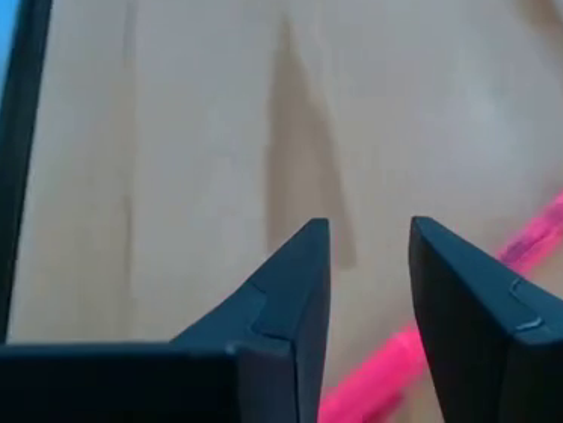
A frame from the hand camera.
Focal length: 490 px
How far should I advance the hand so its fingertips are level with the pink pen located at (553,227) (inches)? Just the number. -> 1.2
Hey, is the hand aimed at the pink pen located at (553,227) to within about 1 inch? Return a boolean. -> False
